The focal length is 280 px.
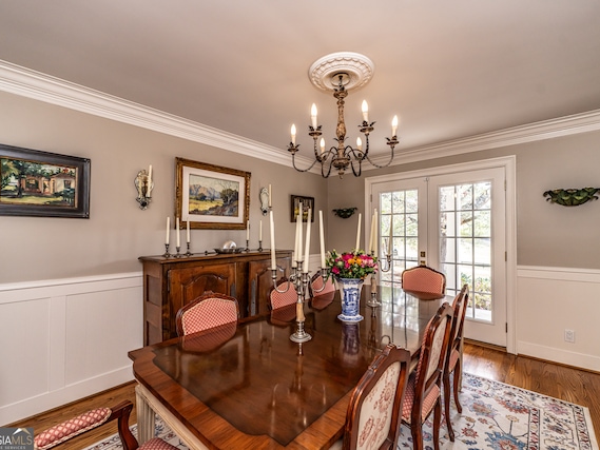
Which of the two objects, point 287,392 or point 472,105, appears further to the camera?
point 472,105

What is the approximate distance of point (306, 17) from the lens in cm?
143

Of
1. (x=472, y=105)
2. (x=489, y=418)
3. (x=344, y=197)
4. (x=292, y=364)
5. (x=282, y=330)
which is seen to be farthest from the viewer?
(x=344, y=197)

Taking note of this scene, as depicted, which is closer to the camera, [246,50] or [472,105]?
[246,50]

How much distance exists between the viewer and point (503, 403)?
2183mm

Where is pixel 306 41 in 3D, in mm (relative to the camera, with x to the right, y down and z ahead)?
(36, -1051, 1604)

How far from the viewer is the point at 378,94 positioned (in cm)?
221

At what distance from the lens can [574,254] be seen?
2718 mm

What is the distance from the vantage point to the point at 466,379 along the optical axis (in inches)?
99.8

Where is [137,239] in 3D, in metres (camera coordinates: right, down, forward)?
(-1.47, 0.13, 2.55)

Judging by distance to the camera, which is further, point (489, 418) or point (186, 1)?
point (489, 418)

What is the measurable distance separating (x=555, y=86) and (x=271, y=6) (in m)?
2.21

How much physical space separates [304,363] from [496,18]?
1947 mm

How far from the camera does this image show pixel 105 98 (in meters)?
2.30

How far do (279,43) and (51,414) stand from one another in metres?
3.00

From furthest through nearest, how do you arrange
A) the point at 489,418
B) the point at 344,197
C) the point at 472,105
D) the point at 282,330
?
the point at 344,197 → the point at 472,105 → the point at 489,418 → the point at 282,330

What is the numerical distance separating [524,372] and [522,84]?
2576 mm

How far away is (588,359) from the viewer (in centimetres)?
263

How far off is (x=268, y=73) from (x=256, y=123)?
3.13ft

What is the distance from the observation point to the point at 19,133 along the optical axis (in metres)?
1.99

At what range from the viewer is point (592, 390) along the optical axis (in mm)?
2322

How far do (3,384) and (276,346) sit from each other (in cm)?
199

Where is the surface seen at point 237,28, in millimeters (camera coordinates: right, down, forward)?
(-338, -1065, 1526)
